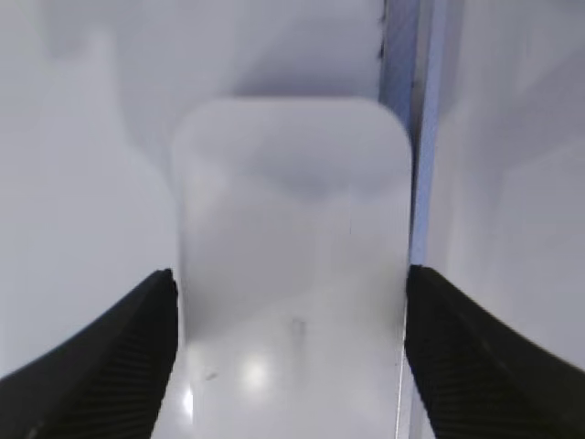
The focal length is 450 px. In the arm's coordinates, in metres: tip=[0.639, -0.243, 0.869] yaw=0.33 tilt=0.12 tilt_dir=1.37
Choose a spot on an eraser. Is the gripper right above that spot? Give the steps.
Eraser: at (292, 202)
Where the gripper would land: (289, 293)
Offset right in the image: about 0.001 m
Offset up in the image: about 0.025 m
Image right, in the arm's axes = (cos(yaw), sin(yaw)) = (cos(0.33), sin(0.33)) = (0.946, 0.324)
Image up, in the arm's axes = (-sin(yaw), cos(yaw)) = (-0.324, 0.946)
Move = offset right * image right + offset up * image up = 0.001 * (0.946, 0.324) + 0.025 * (-0.324, 0.946) = (-0.007, 0.024) m
Goal = tip + move = (0.639, -0.243) + (-0.007, 0.024) = (0.632, -0.219) m
Distance to move = sqrt((-0.007)^2 + 0.024^2) = 0.025 m
Lined up (within 0.02 m)? 0.025 >= 0.02, so no
